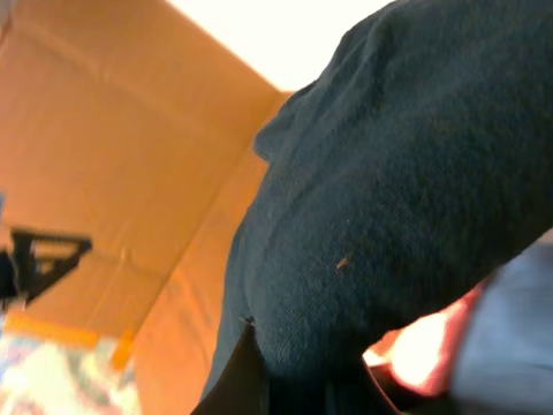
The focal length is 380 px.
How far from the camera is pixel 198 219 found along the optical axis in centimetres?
102.8

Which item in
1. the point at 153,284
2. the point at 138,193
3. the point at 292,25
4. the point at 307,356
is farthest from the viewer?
the point at 153,284

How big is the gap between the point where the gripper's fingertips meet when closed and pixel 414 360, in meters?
0.20

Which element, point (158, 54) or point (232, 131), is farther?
point (232, 131)

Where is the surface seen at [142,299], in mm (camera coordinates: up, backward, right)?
(-248, -1032, -361)

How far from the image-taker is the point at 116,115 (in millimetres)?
886

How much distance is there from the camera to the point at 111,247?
0.97 meters

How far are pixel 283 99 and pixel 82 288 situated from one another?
0.70m

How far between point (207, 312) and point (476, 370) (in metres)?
0.62

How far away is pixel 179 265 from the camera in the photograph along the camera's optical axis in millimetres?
1029

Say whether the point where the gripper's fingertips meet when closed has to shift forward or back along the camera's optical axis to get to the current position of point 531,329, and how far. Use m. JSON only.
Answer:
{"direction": "forward", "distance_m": 0.124}

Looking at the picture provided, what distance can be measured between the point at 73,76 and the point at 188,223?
0.43 m

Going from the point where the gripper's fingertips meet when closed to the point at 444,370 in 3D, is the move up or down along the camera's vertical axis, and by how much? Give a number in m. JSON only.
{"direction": "down", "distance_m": 0.077}

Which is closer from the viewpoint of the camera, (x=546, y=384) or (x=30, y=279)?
(x=546, y=384)

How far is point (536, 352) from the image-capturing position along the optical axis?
0.21 metres

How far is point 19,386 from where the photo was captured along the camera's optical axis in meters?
0.98

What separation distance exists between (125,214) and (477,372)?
887 millimetres

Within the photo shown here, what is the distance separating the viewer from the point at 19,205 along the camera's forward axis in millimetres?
864

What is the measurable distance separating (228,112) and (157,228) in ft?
1.17

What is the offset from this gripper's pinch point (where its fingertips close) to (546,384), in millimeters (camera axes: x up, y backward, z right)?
(-67, -108, 149)

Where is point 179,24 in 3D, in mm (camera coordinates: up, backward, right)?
(424, -877, -225)

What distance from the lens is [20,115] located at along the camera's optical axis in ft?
2.69

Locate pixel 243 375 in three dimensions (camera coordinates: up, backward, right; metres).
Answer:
(-0.028, -0.064, -0.005)

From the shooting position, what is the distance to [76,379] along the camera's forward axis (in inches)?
40.72

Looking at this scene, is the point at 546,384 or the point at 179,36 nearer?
the point at 546,384

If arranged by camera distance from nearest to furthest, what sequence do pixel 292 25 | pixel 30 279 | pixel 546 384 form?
pixel 546 384 → pixel 30 279 → pixel 292 25

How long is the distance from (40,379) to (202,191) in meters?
0.64
